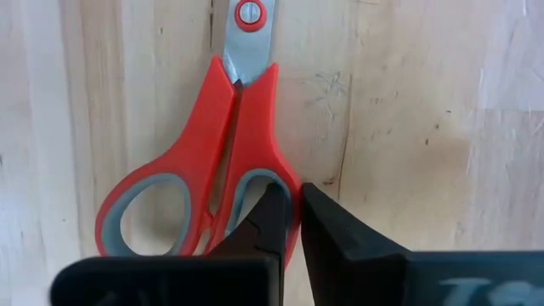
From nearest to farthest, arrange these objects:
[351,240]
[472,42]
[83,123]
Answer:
[351,240]
[472,42]
[83,123]

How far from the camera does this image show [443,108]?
0.323 feet

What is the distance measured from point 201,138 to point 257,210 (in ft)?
0.121

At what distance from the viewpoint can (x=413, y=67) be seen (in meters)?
0.098

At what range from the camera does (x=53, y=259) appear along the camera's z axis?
0.130 m

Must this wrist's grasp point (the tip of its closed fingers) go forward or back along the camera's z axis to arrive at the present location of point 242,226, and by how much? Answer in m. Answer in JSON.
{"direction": "back", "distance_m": 0.039}

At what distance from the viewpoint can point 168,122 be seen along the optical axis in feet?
0.369

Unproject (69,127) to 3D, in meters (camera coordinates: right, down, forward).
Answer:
(-0.087, -0.010, 0.118)

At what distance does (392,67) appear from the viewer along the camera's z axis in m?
0.099

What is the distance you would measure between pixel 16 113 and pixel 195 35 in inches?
3.49

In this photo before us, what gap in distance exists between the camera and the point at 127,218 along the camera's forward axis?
12.1cm

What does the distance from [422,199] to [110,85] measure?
0.432ft

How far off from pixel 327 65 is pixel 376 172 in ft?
0.144

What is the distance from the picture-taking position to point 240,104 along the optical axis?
3.96 inches

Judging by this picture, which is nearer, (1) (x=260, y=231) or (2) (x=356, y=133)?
(1) (x=260, y=231)

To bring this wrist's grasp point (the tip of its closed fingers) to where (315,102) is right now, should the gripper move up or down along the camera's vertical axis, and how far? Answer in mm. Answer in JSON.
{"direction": "up", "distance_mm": 37}

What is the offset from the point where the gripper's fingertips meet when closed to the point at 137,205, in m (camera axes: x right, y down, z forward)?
(-0.068, 0.005, 0.011)

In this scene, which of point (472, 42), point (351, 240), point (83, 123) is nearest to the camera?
point (351, 240)

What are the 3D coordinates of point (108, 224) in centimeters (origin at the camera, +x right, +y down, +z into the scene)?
(-6.3, 2.9, 10.7)

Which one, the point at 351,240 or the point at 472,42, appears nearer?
the point at 351,240

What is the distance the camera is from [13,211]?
12.9cm

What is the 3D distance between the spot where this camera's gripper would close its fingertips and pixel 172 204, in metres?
0.053

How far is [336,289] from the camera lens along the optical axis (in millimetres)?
64

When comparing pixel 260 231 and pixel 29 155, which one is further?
pixel 29 155

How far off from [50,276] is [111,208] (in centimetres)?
6.5

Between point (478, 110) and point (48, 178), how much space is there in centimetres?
17.8

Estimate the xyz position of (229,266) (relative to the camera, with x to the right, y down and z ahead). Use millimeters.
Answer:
(-5, 14, 35)
